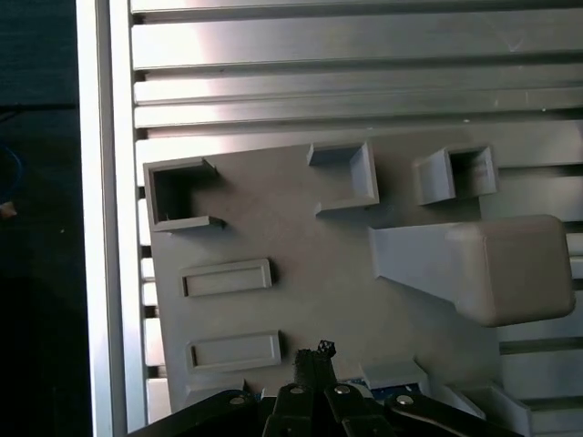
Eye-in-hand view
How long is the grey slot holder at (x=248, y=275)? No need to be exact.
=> roughly 5 cm
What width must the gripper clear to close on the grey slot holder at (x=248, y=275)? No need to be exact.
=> roughly 2 cm
